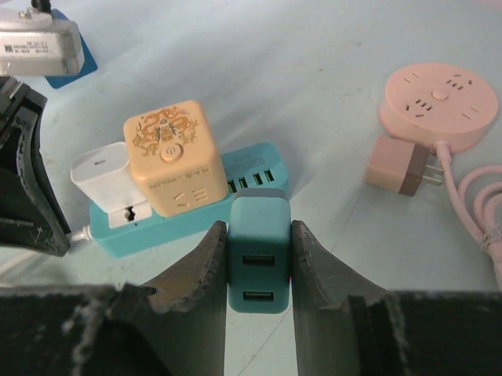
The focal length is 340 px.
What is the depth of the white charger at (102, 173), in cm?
25.5
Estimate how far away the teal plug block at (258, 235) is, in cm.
14.5
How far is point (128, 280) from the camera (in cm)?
26.0
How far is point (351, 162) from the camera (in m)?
0.313
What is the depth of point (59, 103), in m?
0.392
